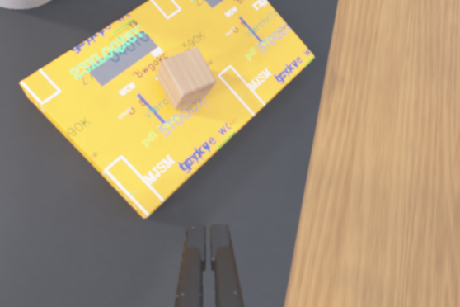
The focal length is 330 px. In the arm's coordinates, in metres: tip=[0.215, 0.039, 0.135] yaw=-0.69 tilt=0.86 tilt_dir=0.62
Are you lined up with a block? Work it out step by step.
Block: at (185, 77)
Where the gripper would land, going straight down: (177, 229)
Error right in the picture: about -0.004 m
Error up in the picture: about 0.074 m
Picture right, in the arm's axes = (cos(yaw), sin(yaw)) = (cos(-0.69), sin(-0.69)) = (0.771, -0.637)
Picture up, in the arm's axes = (-sin(yaw), cos(yaw)) = (0.637, 0.771)
Move = error right * picture right + error up * picture up = -0.004 * (0.771, -0.637) + 0.074 * (0.637, 0.771) = (0.044, 0.060) m
Target = tip + move = (0.215, 0.039) + (0.044, 0.060) = (0.259, 0.099) m
Distance to move = sqrt(0.044^2 + 0.060^2) = 0.074 m
Lined up (within 0.02 m)? 0.074 >= 0.02, so no
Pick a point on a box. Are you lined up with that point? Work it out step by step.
Box: at (133, 102)
Where the gripper would land, going straight down: (177, 229)
Error right in the picture: about -0.028 m
Error up in the picture: about 0.067 m
Picture right, in the arm's axes = (cos(yaw), sin(yaw)) = (cos(-0.69), sin(-0.69)) = (0.771, -0.637)
Picture up, in the arm's axes = (-sin(yaw), cos(yaw)) = (0.637, 0.771)
Move = error right * picture right + error up * picture up = -0.028 * (0.771, -0.637) + 0.067 * (0.637, 0.771) = (0.021, 0.069) m
Target = tip + move = (0.215, 0.039) + (0.021, 0.069) = (0.236, 0.108) m
Distance to move = sqrt(0.021^2 + 0.069^2) = 0.072 m
Lined up (within 0.02 m)? 0.072 >= 0.02, so no
